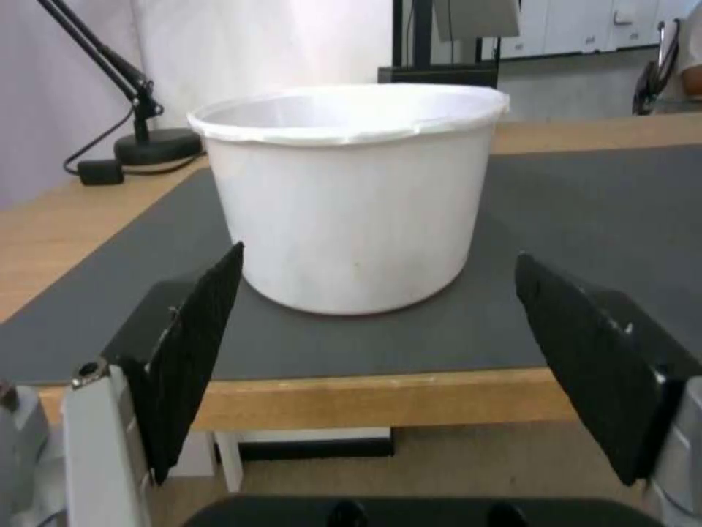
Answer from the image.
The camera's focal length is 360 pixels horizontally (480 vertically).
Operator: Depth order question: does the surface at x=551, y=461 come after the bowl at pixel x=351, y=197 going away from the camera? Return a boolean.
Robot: true
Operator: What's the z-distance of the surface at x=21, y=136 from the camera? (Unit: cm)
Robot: It's roughly 76.3 cm from the lens.
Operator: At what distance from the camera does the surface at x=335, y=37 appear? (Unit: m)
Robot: 0.751 m from the camera.
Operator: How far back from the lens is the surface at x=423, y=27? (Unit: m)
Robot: 0.863 m, roughly.
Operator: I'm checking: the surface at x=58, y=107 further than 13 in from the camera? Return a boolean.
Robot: true
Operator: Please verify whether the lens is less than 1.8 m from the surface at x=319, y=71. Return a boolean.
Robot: true
